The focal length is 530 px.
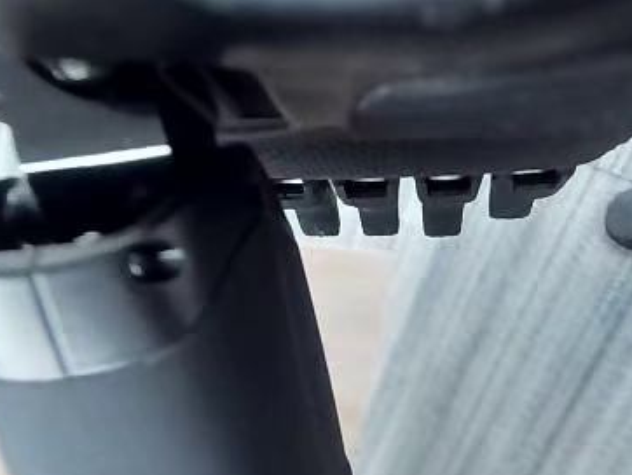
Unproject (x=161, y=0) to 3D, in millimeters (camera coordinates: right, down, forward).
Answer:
(-12, -19, 48)

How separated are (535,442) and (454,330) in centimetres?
15.9

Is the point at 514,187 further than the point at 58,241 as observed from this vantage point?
Yes

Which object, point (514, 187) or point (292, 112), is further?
point (514, 187)

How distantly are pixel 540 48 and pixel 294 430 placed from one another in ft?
0.165

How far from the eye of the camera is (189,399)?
0.055m

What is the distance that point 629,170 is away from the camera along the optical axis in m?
0.530

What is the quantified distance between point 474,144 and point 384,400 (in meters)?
0.645

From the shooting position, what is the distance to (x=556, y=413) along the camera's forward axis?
0.543m

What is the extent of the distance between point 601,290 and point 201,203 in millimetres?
573

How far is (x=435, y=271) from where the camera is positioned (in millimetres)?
646

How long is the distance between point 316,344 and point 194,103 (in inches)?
1.35

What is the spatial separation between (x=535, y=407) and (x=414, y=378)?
154 millimetres

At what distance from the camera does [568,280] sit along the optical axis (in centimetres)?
55.2

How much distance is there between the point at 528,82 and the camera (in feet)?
0.178

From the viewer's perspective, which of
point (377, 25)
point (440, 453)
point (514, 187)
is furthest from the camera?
point (440, 453)

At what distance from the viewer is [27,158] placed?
0.188 ft

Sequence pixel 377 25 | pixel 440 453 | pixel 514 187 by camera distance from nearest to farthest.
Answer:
pixel 377 25 → pixel 514 187 → pixel 440 453

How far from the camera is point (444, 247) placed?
0.642 m

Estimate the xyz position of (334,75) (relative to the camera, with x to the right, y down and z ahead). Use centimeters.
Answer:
(0.2, -1.6, 5.5)

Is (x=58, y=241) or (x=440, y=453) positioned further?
(x=440, y=453)

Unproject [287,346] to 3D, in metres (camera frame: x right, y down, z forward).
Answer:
(-0.004, 0.013, 0.064)

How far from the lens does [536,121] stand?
0.063 metres
